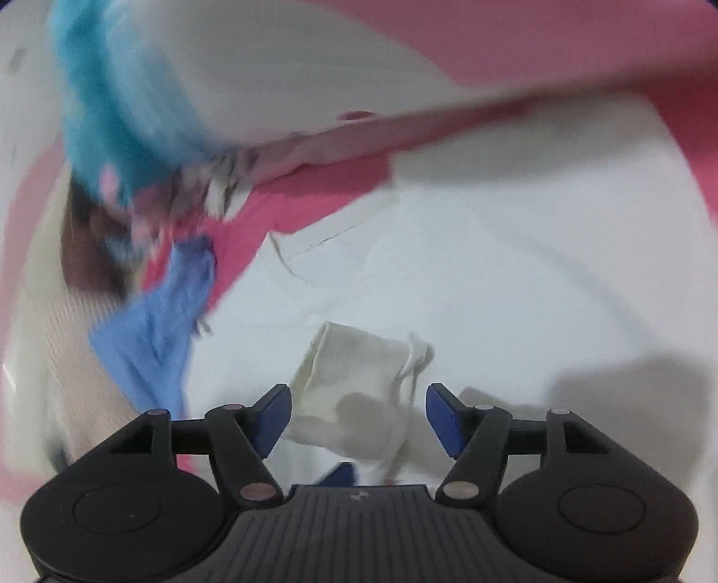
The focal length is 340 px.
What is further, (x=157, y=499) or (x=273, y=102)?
(x=273, y=102)

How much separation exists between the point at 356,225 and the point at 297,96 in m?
0.149

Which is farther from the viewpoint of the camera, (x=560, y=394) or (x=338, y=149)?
(x=338, y=149)

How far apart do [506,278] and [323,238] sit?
0.635 ft

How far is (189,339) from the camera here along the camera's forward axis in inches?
20.32

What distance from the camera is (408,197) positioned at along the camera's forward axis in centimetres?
28.1

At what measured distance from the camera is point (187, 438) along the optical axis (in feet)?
0.255

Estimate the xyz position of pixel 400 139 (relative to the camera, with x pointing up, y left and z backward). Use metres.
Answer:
(0.136, -0.037, -0.288)

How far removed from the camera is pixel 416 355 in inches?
8.87

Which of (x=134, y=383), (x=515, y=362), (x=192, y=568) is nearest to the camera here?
(x=192, y=568)

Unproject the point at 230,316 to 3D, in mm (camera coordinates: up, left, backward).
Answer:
(-33, 172, -444)

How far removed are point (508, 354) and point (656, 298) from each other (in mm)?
96

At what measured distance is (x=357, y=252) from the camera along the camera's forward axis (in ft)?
1.010

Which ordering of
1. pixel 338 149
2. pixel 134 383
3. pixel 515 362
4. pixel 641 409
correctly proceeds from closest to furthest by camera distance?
1. pixel 641 409
2. pixel 515 362
3. pixel 338 149
4. pixel 134 383

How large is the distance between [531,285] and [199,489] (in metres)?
0.197

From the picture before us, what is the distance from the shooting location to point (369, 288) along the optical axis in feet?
0.942

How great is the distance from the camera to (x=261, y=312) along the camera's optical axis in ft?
1.288

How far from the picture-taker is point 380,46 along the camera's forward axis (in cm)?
13.5

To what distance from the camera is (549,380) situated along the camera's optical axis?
0.557 feet

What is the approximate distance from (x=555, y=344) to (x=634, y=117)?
0.547ft

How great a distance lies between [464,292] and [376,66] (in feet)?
0.494

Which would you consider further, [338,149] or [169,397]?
[169,397]

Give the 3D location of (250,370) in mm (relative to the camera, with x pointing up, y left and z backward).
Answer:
(-90, 125, -380)
